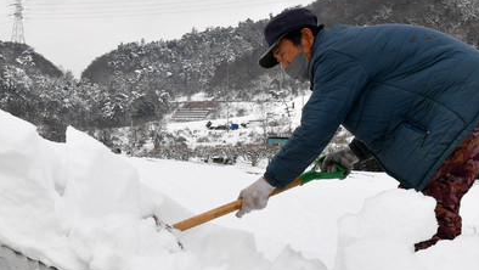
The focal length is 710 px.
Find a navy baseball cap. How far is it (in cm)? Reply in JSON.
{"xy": [283, 29], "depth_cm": 264.1}
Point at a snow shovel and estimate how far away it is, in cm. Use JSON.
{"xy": [238, 202], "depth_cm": 279.9}
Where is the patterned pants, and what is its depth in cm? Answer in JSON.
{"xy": [463, 172], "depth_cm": 256.7}
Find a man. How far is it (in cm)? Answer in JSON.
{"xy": [389, 106], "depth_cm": 256.0}
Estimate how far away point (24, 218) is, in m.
2.48
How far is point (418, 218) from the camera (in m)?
2.26
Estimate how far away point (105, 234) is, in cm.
246.6
